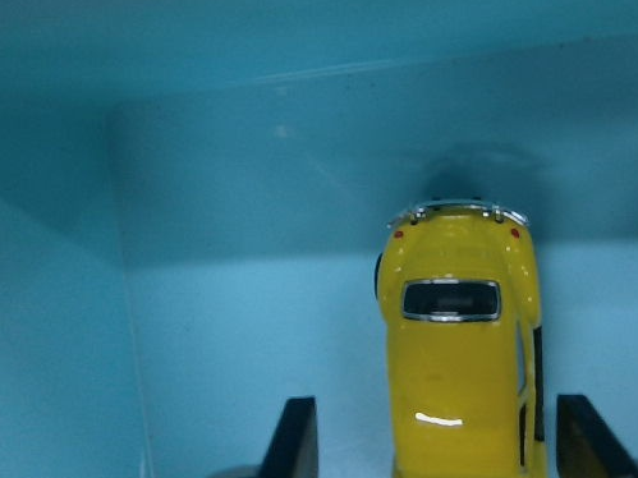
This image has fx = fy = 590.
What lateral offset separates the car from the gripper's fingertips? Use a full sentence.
To be in line with the car, the fingertips should slide 0.7 cm right.

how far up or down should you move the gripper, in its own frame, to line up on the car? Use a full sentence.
In the eye-in-hand camera, the up/down gap between the gripper's aim and the car is 3.9 cm up.

